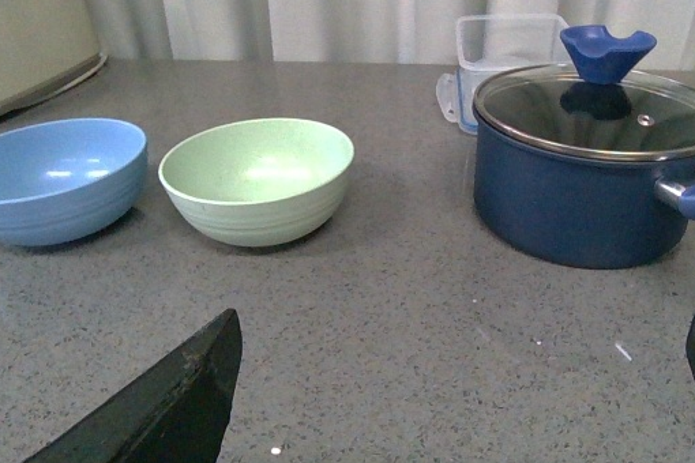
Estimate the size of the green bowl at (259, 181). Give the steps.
Physical size ≈ 12.4 cm
Edge pixels: (161, 182), (346, 182)
Size in pixels = 346 − 161 = 185 px
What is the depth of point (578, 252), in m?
0.358
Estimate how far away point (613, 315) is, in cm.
32.8
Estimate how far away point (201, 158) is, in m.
0.411
